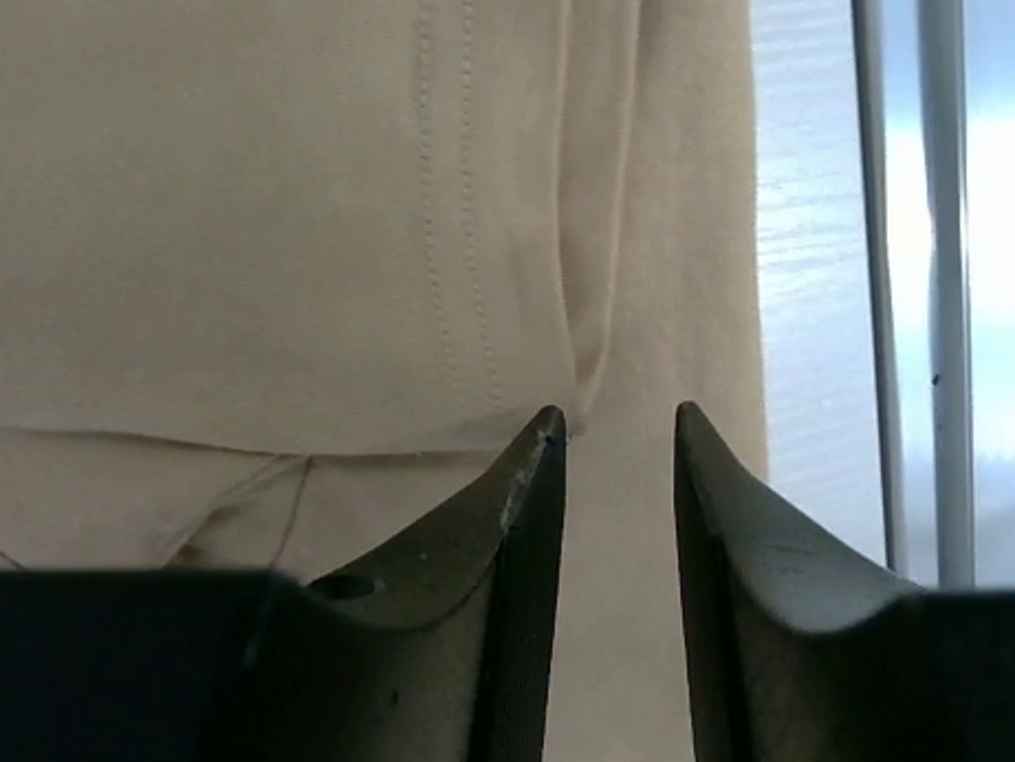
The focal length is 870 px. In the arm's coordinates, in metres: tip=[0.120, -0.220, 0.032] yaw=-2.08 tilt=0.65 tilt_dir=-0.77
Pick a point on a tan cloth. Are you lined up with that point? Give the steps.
Tan cloth: pixel (329, 115)
Where the gripper would land if it went straight down: (595, 388)
Error right in the image: about -0.045 m
Error up in the image: about 0.052 m
Image right, in the arm's axes = (cos(yaw), sin(yaw)) = (cos(-2.08), sin(-2.08)) = (-0.487, -0.873)
Image up, in the arm's axes = (-sin(yaw), cos(yaw)) = (0.873, -0.487)
Move = error right * image right + error up * image up = -0.045 * (-0.487, -0.873) + 0.052 * (0.873, -0.487) = (0.067, 0.014) m
New position = tip + move = (0.120, -0.220) + (0.067, 0.014) = (0.187, -0.206) m
Distance to move = sqrt(0.067^2 + 0.014^2) = 0.068 m
Lined up (within 0.02 m)? 0.068 >= 0.02, so no
